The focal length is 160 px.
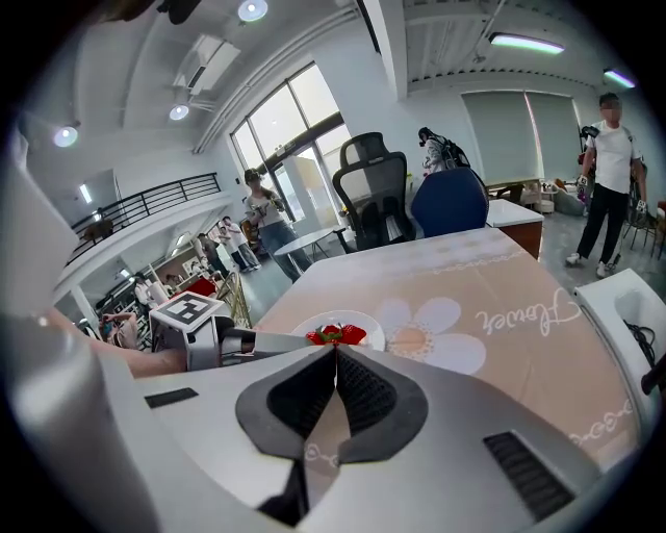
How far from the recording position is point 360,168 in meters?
0.794

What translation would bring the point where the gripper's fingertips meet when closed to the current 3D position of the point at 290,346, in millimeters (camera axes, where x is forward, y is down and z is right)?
(59, 37, -45)

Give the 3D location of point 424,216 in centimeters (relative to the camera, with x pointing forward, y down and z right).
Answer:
(84.5, -31.0, 52.7)

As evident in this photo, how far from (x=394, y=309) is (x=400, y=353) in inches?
3.30

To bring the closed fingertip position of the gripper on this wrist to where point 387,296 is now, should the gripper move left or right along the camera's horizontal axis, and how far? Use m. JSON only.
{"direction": "right", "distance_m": 0.106}

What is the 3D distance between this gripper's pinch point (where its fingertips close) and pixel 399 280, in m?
0.254

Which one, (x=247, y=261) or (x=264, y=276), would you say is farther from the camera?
(x=247, y=261)

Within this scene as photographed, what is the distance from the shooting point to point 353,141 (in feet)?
2.424

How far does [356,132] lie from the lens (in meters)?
2.655

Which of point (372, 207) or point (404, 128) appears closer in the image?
point (372, 207)

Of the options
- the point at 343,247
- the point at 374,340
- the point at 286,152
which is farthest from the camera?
the point at 286,152

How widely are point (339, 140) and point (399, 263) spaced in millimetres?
4134

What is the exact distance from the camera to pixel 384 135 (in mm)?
2505

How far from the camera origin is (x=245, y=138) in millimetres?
3751

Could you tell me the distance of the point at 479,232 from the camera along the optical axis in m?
0.335

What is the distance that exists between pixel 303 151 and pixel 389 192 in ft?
12.519

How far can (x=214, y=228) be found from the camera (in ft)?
15.196

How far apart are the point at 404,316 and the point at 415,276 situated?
112 mm

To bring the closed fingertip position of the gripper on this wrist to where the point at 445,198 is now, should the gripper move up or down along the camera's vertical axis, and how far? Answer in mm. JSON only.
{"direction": "up", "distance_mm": 432}

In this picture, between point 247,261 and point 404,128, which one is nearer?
point 404,128

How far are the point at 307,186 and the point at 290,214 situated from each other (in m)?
2.019

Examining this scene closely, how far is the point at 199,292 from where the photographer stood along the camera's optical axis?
1.338 m

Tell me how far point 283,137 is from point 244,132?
166.1 cm

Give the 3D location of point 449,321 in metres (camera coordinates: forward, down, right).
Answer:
(0.187, 0.075, 0.159)

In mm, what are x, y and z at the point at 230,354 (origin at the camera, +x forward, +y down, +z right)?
(128, 87, -105)

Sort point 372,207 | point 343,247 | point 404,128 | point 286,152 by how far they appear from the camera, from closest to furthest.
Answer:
point 372,207 → point 343,247 → point 404,128 → point 286,152

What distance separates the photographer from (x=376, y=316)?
0.258m
